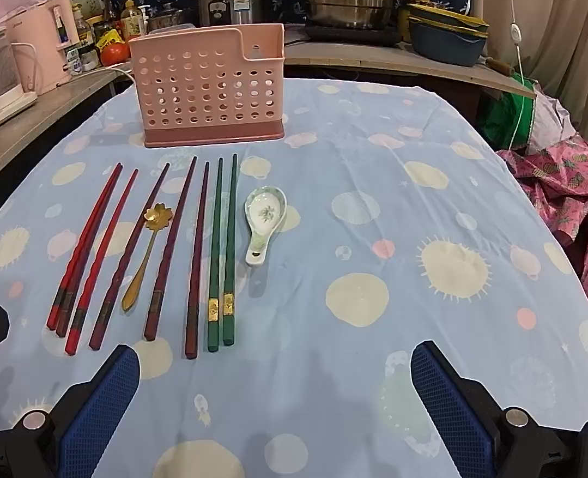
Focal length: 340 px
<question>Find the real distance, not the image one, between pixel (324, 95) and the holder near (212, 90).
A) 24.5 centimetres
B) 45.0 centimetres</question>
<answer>A</answer>
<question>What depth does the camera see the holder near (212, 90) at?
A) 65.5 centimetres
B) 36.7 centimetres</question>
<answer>B</answer>
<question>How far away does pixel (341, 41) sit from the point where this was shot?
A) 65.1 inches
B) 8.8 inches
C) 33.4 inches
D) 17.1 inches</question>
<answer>C</answer>
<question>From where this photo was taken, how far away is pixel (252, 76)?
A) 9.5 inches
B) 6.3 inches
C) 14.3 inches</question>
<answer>C</answer>
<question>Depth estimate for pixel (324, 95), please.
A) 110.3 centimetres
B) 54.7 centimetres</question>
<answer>B</answer>
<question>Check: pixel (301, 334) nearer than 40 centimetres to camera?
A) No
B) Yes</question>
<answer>B</answer>
